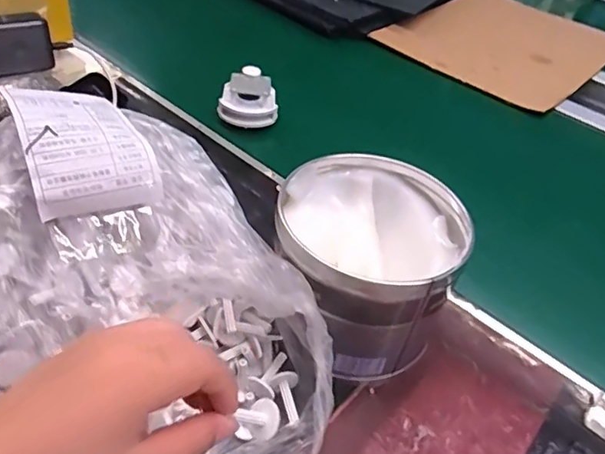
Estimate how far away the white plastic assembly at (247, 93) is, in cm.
61.0
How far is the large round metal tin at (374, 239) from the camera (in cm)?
39.0
